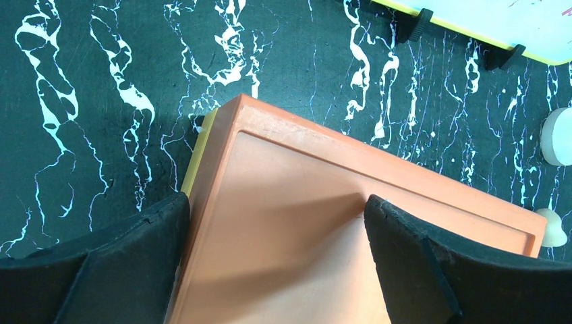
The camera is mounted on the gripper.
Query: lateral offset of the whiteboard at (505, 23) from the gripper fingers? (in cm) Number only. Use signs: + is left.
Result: -24.7
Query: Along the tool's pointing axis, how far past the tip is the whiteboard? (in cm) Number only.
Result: 23.7
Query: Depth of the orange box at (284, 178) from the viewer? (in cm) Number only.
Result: 13.5
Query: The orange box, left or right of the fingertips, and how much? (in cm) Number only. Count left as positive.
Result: -0.4
